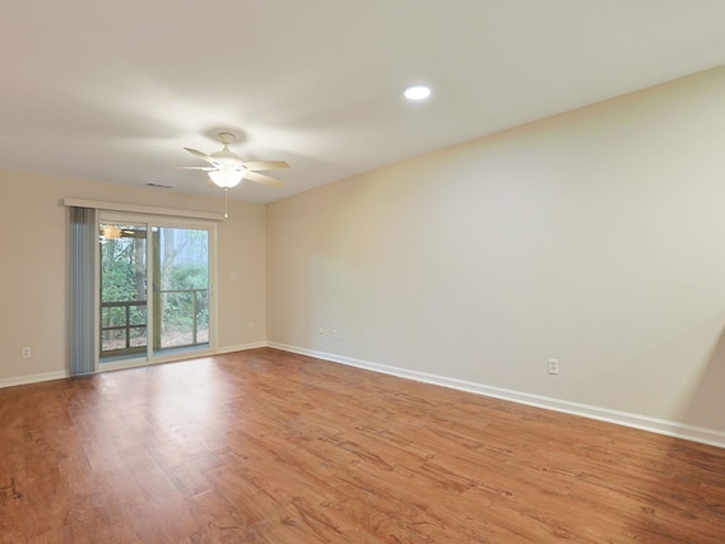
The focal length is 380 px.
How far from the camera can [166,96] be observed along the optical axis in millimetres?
2737

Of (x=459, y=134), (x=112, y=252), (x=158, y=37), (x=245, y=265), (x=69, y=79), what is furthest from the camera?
(x=245, y=265)

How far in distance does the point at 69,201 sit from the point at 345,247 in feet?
11.4

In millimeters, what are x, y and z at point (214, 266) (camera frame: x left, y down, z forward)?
(2355, -83, 6064)

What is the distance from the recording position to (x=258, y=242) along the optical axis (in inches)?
261

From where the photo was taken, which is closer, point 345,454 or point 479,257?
point 345,454

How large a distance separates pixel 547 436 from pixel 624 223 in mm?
1694

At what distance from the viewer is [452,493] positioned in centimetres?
204

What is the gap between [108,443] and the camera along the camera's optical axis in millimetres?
2765

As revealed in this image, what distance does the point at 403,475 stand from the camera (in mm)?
2240

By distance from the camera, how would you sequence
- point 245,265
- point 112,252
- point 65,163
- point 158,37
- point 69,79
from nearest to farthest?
point 158,37 → point 69,79 → point 65,163 → point 112,252 → point 245,265

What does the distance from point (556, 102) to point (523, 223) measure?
1.01 m

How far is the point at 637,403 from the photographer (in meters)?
2.80

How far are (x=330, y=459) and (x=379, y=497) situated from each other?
1.74ft

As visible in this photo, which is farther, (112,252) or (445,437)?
(112,252)

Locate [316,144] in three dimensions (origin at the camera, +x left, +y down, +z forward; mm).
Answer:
(457, -1277, 3795)

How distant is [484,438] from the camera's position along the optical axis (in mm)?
2715

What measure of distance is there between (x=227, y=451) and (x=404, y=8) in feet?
9.47

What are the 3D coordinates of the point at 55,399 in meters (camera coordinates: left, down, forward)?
(3.11, 1.29, 3.86)

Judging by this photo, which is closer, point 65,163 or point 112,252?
point 65,163

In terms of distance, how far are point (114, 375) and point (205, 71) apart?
410 centimetres

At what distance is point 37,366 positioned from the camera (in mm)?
4622

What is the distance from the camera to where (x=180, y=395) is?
12.8ft
